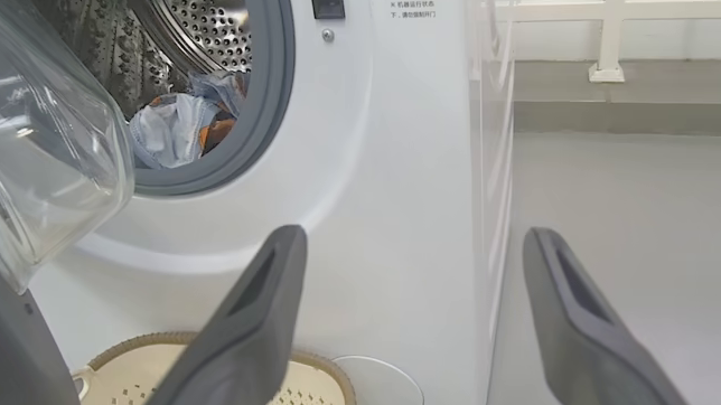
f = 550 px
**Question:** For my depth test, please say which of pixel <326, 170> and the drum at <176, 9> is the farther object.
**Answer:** The drum at <176, 9>.

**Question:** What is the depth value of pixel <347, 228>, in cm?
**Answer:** 45.9 centimetres.

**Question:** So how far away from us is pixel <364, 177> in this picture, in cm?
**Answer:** 42.6 centimetres.

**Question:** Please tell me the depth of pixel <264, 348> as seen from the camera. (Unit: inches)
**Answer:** 3.4 inches.

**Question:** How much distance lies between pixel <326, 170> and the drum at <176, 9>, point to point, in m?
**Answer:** 0.541 metres.

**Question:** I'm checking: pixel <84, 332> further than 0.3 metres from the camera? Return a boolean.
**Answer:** True

